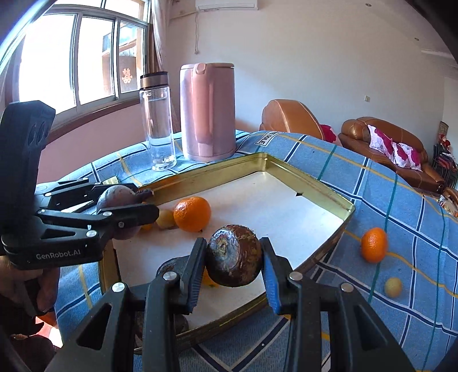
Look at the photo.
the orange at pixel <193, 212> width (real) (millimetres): 46
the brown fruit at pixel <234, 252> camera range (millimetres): 99
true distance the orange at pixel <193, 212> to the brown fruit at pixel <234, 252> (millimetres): 113
